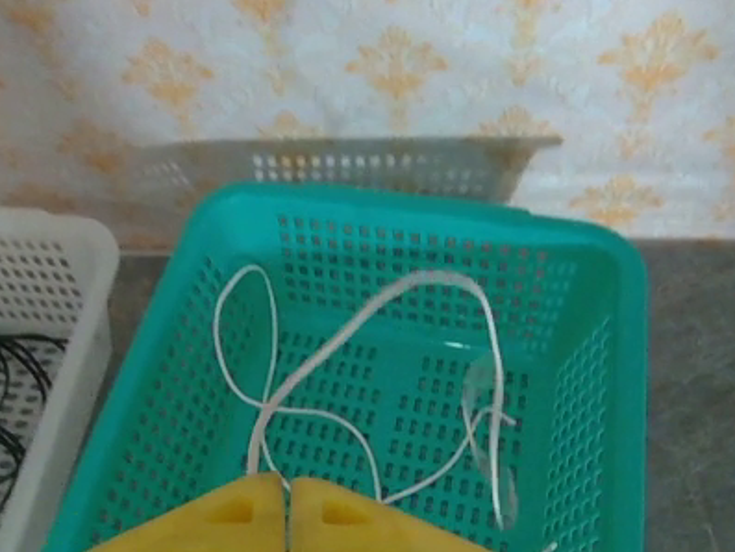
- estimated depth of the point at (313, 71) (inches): 17.0
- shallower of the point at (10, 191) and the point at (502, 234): point at (502, 234)
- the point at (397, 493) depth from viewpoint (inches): 17.4
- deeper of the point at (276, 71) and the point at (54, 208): point at (54, 208)
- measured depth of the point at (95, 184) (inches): 20.8
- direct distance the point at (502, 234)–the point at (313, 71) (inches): 5.8
